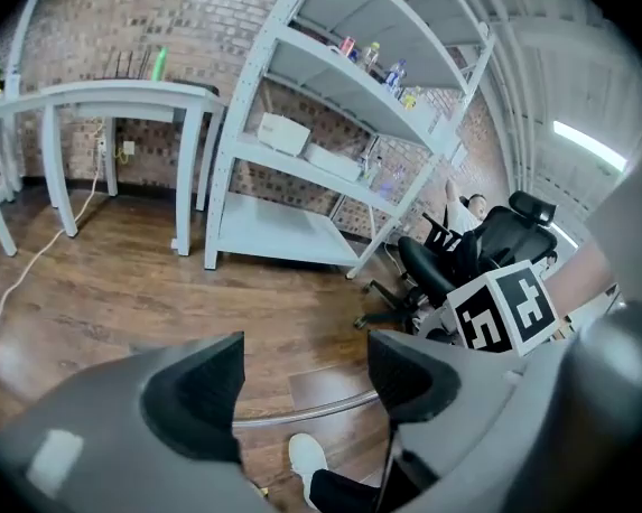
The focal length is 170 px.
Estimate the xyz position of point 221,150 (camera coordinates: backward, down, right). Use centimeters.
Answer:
(-44.8, -35.2, -32.5)

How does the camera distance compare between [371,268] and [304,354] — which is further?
[371,268]

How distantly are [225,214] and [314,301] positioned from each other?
710 millimetres

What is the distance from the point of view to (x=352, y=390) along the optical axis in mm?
640

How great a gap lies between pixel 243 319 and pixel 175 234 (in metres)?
0.660

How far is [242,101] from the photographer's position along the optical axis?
14.65 inches

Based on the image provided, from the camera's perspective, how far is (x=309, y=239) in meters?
1.080

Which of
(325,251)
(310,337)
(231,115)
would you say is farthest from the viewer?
(325,251)

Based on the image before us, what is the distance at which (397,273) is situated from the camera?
70.04 inches

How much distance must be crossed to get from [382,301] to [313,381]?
0.835 m

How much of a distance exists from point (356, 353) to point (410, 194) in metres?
0.930

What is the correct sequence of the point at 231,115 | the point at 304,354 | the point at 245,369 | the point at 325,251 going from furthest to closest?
1. the point at 325,251
2. the point at 304,354
3. the point at 245,369
4. the point at 231,115

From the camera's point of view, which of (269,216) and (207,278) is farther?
(269,216)

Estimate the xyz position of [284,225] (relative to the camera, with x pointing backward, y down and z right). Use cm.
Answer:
(-105.8, -19.9, -23.6)

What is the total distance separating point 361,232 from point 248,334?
1.566 meters

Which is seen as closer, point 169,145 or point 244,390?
point 244,390

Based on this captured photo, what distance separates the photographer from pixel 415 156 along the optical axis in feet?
4.656

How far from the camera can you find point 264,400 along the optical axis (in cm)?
47.3

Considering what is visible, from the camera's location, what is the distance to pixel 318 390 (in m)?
0.585

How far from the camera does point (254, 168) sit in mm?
1058

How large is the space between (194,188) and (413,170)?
2.006 metres

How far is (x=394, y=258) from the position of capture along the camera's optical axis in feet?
6.910

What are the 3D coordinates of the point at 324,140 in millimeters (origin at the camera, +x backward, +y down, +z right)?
(-1094, -849, 35)
